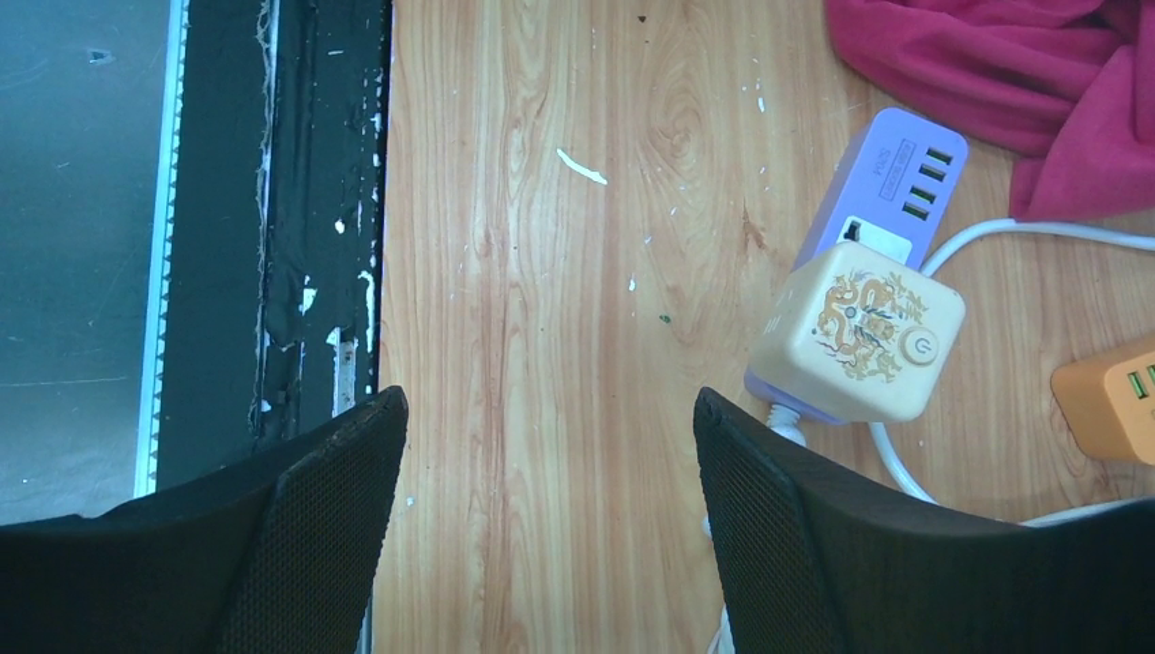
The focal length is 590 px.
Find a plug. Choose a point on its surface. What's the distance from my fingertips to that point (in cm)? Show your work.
Where the fingertips would meet: pixel (548, 401), depth ~ 14.9 cm
Plug: pixel (1105, 384), depth ~ 27.0 cm
Forward = object depth - fingertip depth = 27.0 - 14.9 = 12.1 cm
Right of the fingertips ~ 25.4 cm
Down from the fingertips ~ 0.9 cm
Distance = sqrt(forward**2 + right**2 + down**2) = sqrt(12.1**2 + 25.4**2 + 0.9**2) = 28.1 cm
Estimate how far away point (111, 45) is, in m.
0.344
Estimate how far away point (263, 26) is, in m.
0.340
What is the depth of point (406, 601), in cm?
30.2
